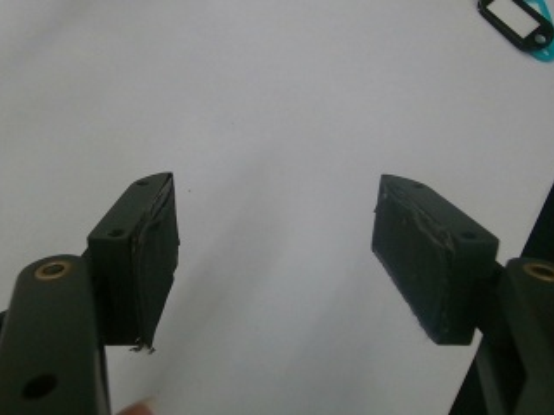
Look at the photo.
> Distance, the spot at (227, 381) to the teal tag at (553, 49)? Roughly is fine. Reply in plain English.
Taking depth into account, the spot at (227, 381) and the teal tag at (553, 49) are 10 in apart.
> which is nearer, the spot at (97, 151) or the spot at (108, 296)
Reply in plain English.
Out of the spot at (97, 151) and the spot at (108, 296), closest to the camera is the spot at (108, 296).
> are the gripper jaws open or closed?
wide open
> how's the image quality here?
a bit soft and grainy, with dull lighting
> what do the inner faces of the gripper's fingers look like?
they're dark and rough, with worn, frayed edges.
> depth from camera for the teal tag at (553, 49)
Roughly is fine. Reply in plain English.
Looking through the camera, the teal tag at (553, 49) is about 9 in away.
